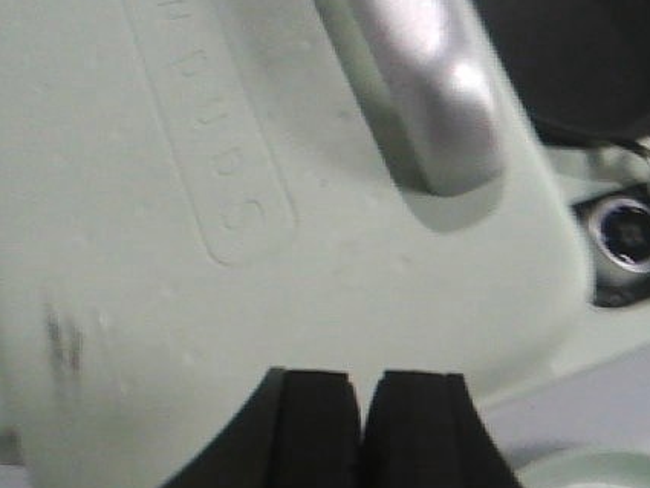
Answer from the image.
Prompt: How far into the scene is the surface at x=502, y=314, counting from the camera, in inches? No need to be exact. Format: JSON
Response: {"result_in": 8}

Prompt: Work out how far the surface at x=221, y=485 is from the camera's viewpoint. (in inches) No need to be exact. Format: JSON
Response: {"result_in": 3}

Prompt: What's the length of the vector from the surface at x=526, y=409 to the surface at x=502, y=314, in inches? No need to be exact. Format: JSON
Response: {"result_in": 6}

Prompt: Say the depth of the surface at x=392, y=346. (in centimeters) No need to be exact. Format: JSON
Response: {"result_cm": 21}

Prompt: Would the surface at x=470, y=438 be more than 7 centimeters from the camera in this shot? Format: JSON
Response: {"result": true}

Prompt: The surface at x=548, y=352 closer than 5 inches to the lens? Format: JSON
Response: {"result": false}

